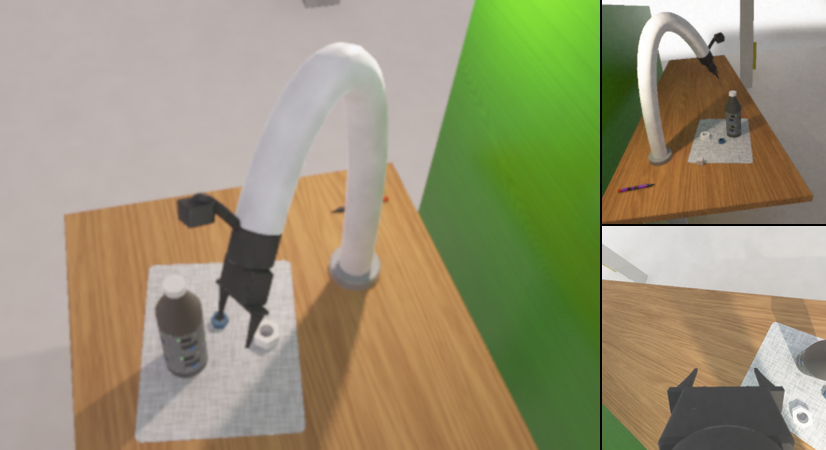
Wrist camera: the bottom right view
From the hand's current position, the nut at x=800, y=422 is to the right.
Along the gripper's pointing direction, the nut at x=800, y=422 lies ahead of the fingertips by 3.7 in.
